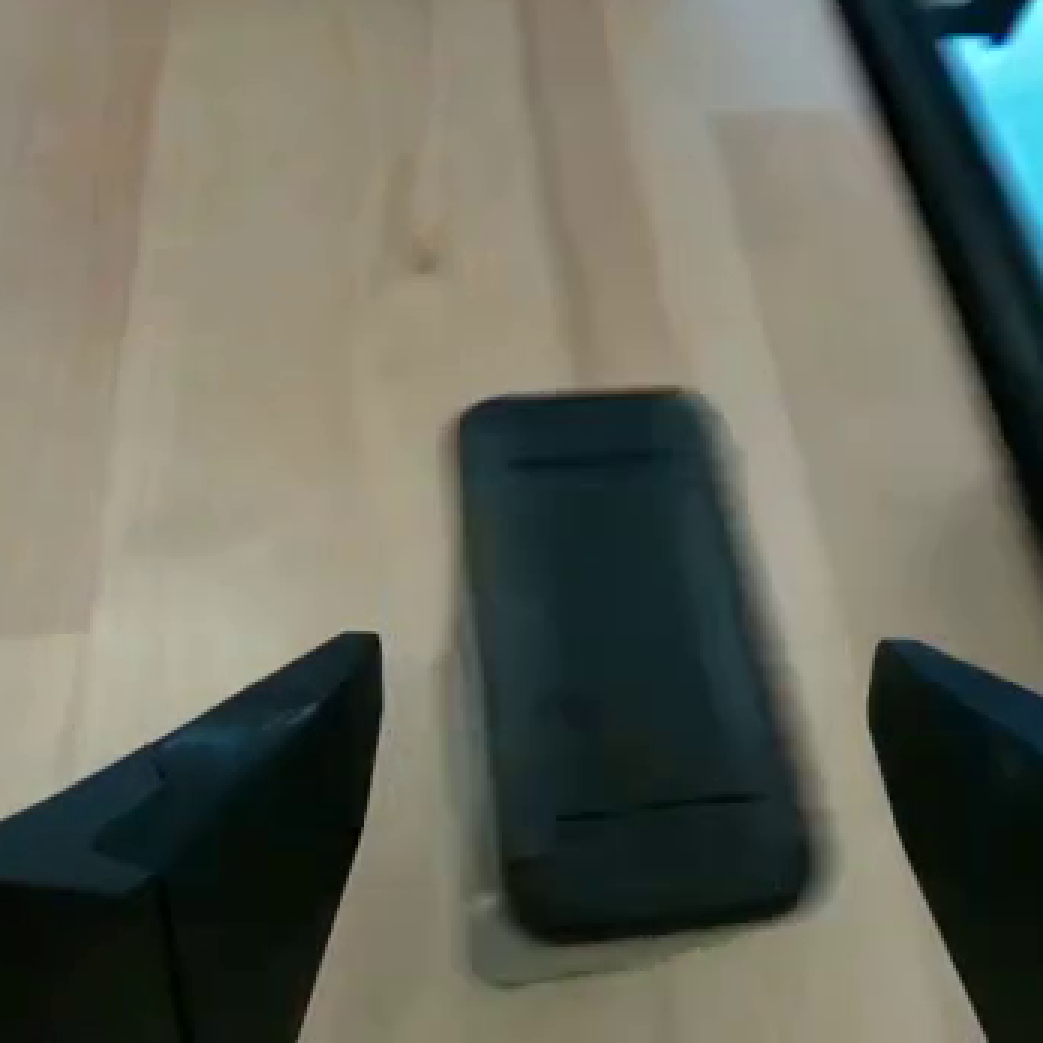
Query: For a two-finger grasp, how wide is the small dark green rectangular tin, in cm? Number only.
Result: 2.9
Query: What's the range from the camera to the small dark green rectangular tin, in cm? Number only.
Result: 9.5
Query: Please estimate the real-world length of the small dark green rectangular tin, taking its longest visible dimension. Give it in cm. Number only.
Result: 5.7
